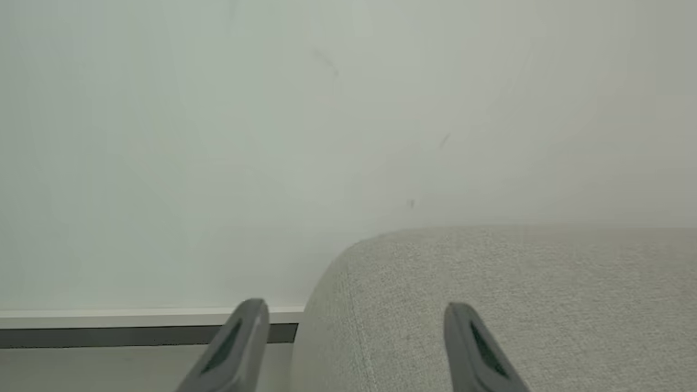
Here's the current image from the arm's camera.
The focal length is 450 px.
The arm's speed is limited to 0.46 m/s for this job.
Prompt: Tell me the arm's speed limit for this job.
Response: 0.46 m/s

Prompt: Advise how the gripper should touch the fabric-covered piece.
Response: Press gently and avoid snagging the fabric.

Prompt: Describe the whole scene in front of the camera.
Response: A rounded, fabric-covered piece that looks like upholstered furniture stands in front of a plain pale wall with a few faint marks. A light strip with a dark band beneath it runs along the bottom of the wall on the left. Two grey gripper fingers reach in from the bottom edge.

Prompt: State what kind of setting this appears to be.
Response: It appears to be an indoor space beside a plain wall.

Prompt: Estimate the camera's range to the pale wall seen at (x=326, y=103). Reply in plain English.
Response: The pale wall seen at (x=326, y=103) lies at roughly 0.583 meters from the camera.

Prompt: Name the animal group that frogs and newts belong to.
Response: Amphibians

